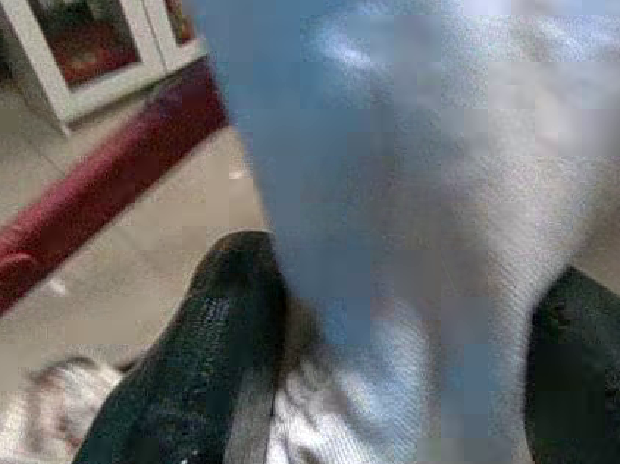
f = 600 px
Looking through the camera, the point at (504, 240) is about three inches away.
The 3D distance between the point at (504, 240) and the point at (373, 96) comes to one inch.
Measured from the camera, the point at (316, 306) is three inches away.
